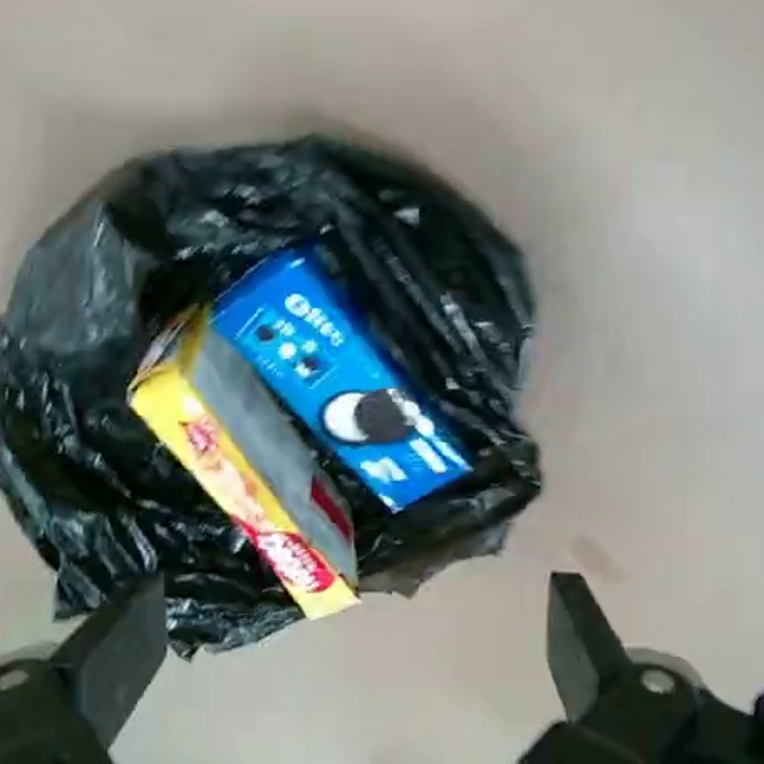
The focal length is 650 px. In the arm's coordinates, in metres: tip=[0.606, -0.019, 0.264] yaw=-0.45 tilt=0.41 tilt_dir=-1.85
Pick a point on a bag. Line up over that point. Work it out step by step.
Bag: at (108, 464)
Spot straight below the gripper: (355, 253)
Offset right in the image ≈ -0.181 m
Offset up in the image ≈ -0.165 m
Image right, in the arm's axes = (cos(yaw), sin(yaw)) = (cos(-0.45), sin(-0.45)) = (0.900, -0.435)
Image up, in the arm's axes = (-sin(yaw), cos(yaw)) = (0.435, 0.900)
Move = offset right × image right + offset up × image up = -0.181 × (0.900, -0.435) + (-0.165) × (0.435, 0.900) = (-0.235, -0.070) m
Target = tip + move = (0.606, -0.019) + (-0.235, -0.070) = (0.371, -0.089) m
Distance to move = √((-0.235)² + (-0.070)²) = 0.245 m
Lined up before moving (within 0.02 m)? 0.245 ≥ 0.02, so no
